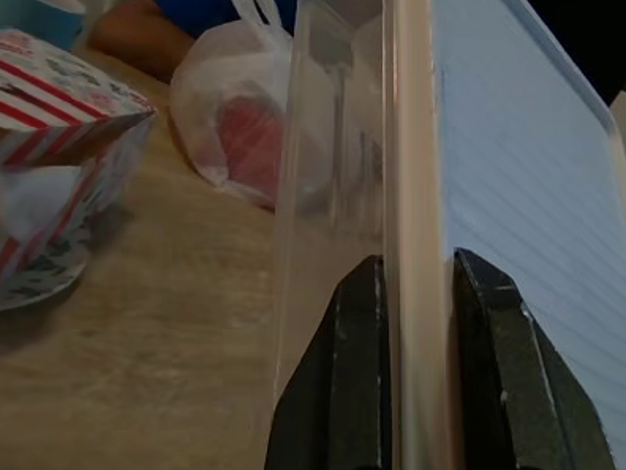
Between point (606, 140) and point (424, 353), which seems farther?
point (606, 140)

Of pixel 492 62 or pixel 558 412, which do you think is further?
pixel 492 62

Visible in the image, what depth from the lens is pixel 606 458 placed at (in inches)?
2.70

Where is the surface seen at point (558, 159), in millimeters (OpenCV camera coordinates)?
(81, -25, 204)

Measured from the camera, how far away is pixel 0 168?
30.1 cm

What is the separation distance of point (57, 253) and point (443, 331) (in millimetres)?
349

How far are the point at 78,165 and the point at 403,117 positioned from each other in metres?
0.283

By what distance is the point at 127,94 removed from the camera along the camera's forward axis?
1.409 feet

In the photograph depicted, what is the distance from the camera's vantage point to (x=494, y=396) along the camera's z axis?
76 millimetres

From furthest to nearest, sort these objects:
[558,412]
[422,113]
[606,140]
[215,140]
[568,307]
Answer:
[215,140] > [606,140] > [568,307] > [422,113] > [558,412]

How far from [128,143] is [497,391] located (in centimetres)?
37.2

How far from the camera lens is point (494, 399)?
76 millimetres

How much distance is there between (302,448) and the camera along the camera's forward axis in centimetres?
7.1

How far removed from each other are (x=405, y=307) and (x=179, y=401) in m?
0.289

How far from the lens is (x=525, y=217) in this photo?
16.5 centimetres

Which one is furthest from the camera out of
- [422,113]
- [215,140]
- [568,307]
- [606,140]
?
[215,140]

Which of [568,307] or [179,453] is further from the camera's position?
[179,453]

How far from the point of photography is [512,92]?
18.7cm

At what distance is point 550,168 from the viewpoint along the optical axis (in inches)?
7.62

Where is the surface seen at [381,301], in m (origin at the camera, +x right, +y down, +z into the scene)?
(0.010, 0.010, 0.094)

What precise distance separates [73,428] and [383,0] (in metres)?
0.258

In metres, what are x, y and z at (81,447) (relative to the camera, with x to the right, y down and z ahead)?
(-0.106, 0.097, 0.310)

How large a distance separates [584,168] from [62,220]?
29.0 cm
